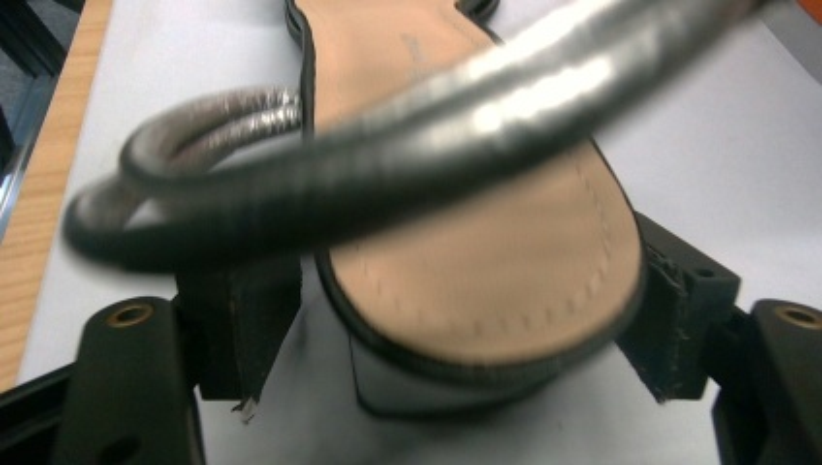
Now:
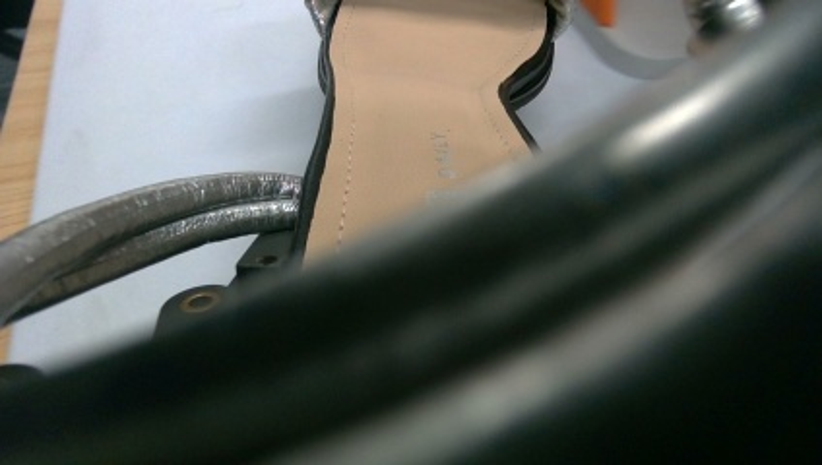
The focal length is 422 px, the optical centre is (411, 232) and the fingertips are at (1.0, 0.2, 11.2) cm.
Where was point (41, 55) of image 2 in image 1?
[85, 56]
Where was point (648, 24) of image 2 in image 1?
out of view
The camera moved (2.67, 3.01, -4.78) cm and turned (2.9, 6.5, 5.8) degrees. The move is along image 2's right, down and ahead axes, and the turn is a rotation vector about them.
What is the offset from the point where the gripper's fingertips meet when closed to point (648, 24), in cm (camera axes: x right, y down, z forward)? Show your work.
Same point in image 1: out of view, so can't triangulate
Depth by eye ≈ 23.2 cm
Right of the camera ≈ 13.2 cm
Down from the camera ≈ -11.6 cm
Offset = (right, down, depth) - fingertips = (13.2, -11.6, 23.2) - (1.0, 0.2, 11.2) = (12.2, -11.8, 12.0) cm
Would closing now pinch that exact spot? no
